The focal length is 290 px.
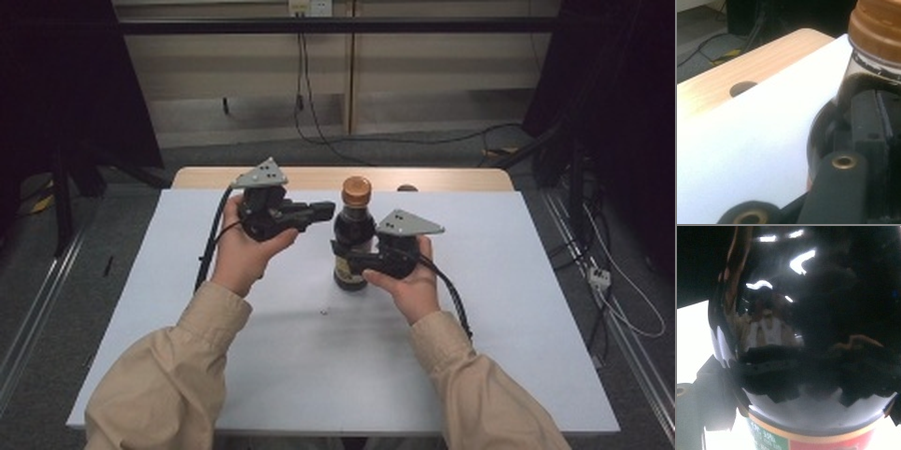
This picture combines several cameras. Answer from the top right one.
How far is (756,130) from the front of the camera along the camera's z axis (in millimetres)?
380

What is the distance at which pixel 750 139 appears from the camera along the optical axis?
0.37m

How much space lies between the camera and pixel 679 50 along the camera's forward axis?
1.73 m

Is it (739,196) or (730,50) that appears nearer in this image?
(739,196)

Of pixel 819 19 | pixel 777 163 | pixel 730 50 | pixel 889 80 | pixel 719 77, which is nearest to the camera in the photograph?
pixel 889 80

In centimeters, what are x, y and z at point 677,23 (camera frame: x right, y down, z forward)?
(-67.5, -55.2, 195.3)

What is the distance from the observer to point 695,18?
2023 millimetres

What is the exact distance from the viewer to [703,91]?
0.47m

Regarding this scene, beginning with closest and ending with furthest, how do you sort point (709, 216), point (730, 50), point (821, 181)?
point (821, 181), point (709, 216), point (730, 50)

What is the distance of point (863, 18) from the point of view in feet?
0.34

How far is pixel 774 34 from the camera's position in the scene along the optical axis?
1.49m

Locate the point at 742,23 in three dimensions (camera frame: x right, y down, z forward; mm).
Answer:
(-242, -477, 1629)

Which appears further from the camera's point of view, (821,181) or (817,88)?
(817,88)

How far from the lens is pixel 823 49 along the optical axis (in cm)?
53.7

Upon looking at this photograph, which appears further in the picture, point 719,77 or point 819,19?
point 819,19

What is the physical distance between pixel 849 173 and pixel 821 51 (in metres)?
0.48

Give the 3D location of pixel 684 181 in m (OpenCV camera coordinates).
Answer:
(-0.102, 0.069, 0.324)

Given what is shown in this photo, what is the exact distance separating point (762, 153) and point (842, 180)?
293mm

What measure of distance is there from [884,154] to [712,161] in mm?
291

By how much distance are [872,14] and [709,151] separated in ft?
0.95

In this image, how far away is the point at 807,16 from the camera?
125.3cm

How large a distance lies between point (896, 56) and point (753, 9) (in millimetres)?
1507

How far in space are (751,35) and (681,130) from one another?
1.19 meters
